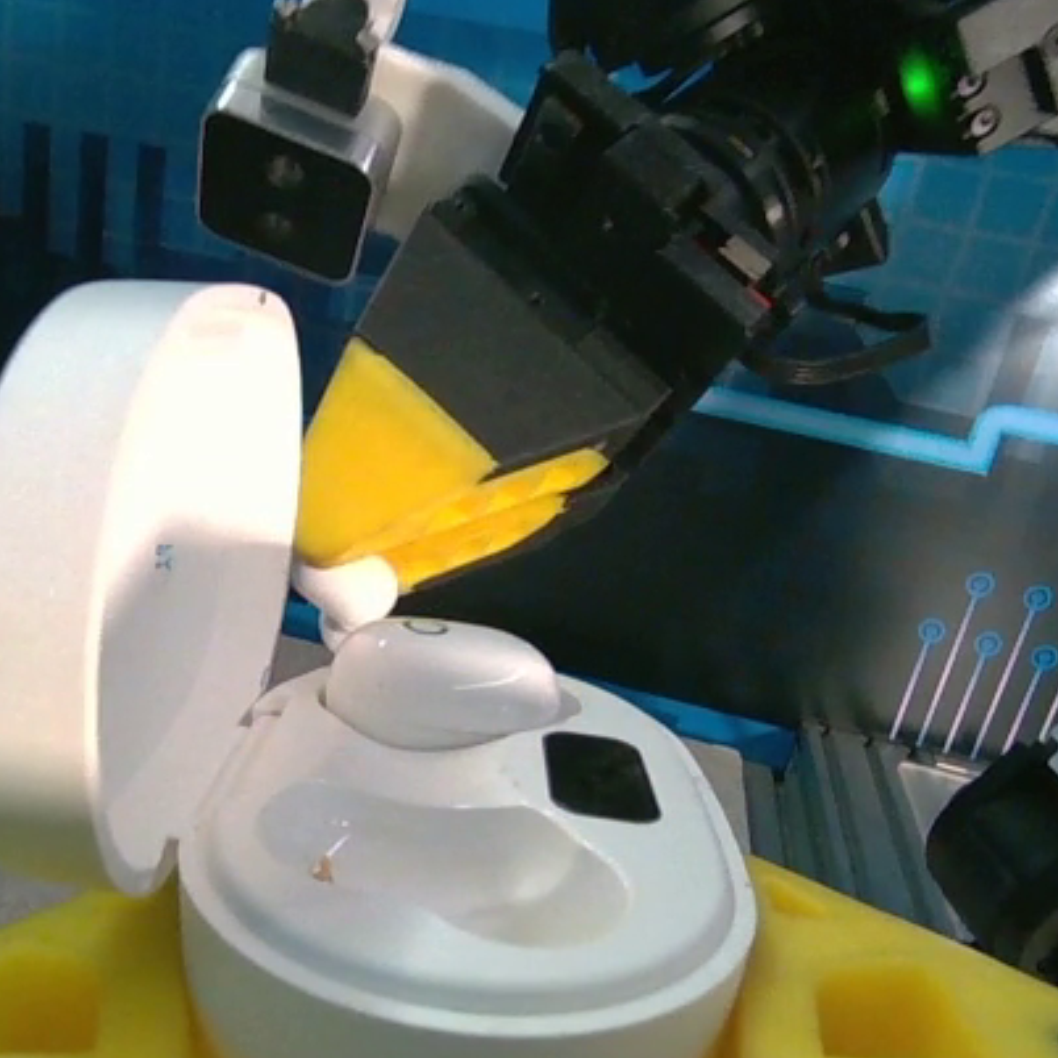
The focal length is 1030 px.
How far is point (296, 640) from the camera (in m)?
0.709
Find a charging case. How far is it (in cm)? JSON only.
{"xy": [464, 959], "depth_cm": 5.7}
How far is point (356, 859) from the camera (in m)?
0.064
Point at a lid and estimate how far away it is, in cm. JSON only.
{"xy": [77, 598], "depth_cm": 4.9}
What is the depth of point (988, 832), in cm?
37.9
